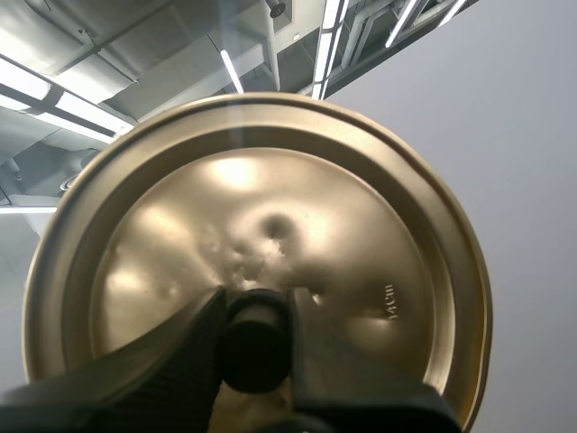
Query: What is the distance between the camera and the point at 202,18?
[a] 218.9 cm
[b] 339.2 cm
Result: a
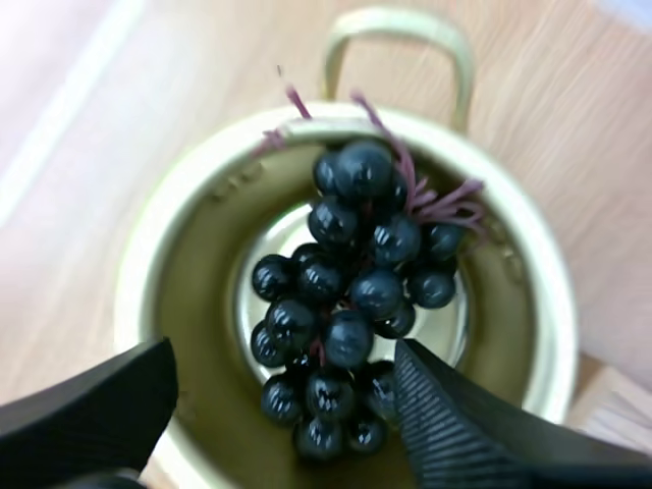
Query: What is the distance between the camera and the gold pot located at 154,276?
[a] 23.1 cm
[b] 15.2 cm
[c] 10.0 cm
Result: b
